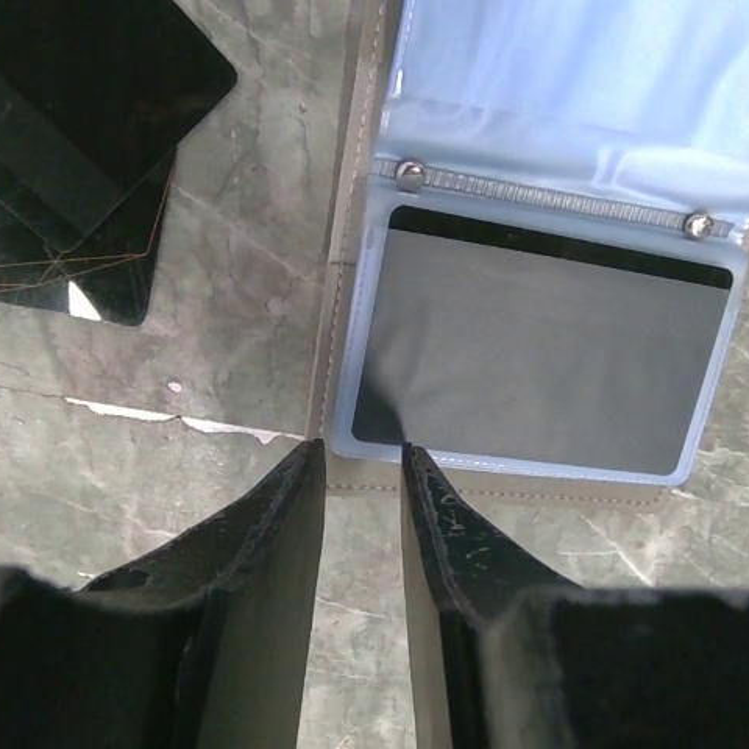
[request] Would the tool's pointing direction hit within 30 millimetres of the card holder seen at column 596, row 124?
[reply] no
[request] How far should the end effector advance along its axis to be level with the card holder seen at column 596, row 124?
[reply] The card holder seen at column 596, row 124 is 0.054 metres ahead.
